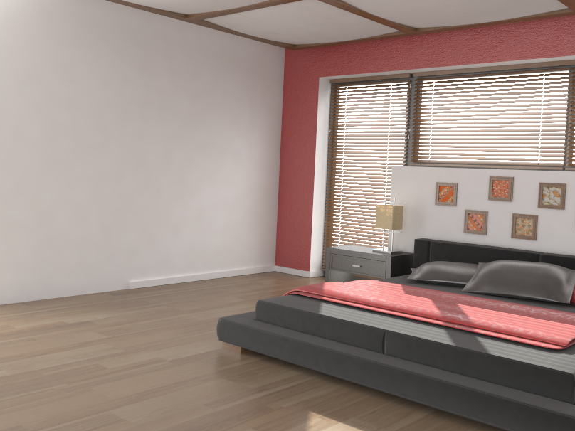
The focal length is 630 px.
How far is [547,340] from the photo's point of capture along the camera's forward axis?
3.06 meters

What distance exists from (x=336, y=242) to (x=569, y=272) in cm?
273

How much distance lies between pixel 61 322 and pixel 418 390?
2.53 metres

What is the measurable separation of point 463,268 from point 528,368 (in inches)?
79.0

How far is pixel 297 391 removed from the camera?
3177mm

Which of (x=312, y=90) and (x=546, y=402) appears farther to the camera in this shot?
(x=312, y=90)

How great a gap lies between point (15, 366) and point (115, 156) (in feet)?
7.92

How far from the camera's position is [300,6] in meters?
4.80

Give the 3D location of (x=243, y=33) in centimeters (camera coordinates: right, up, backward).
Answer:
(-41, 169, -583)

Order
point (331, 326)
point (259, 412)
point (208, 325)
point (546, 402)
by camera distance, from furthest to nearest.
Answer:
point (208, 325)
point (331, 326)
point (259, 412)
point (546, 402)

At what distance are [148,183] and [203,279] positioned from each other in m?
1.15

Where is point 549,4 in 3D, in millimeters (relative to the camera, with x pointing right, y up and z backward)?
(1864, 1500, -4470)

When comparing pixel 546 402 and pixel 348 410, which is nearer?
pixel 546 402

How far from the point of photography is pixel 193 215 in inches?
239

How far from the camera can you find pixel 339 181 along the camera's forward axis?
6.69m

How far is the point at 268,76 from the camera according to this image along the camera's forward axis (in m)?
6.69

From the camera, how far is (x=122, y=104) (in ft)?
17.6

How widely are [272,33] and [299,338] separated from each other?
10.4 ft

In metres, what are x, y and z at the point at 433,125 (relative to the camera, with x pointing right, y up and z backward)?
(1.37, 0.85, -5.96)

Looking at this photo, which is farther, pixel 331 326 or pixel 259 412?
pixel 331 326

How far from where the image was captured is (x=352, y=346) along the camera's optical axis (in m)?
3.37

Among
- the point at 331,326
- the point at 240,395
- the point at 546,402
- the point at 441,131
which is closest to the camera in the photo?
the point at 546,402

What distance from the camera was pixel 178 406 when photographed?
114 inches
